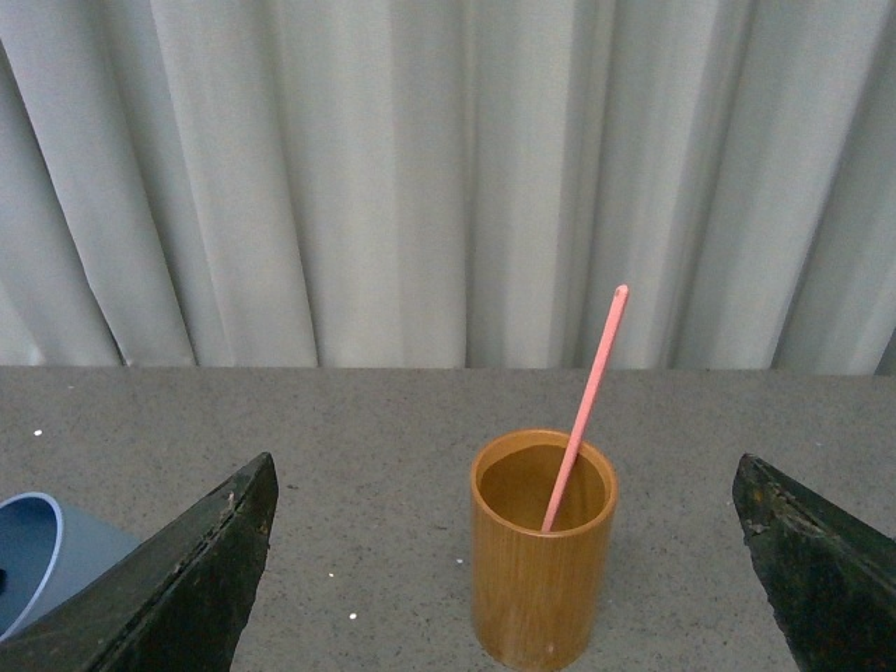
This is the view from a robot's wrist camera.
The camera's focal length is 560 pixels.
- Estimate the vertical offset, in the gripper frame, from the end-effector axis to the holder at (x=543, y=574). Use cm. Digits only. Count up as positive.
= -17.9
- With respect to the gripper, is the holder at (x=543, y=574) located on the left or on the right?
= right
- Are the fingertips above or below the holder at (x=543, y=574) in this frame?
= Above.
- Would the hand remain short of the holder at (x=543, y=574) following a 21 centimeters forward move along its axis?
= No.
